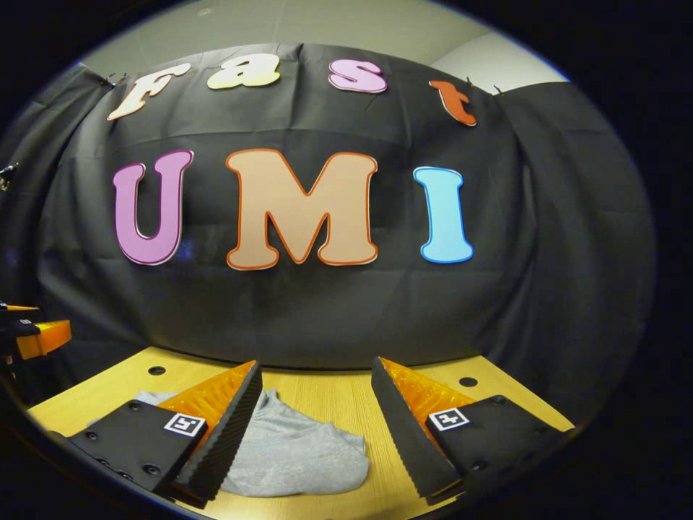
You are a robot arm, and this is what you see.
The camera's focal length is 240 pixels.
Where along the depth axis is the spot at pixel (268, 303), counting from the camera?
About 0.481 m.
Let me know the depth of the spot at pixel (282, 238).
About 0.470 m.
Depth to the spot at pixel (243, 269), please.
About 0.461 m.
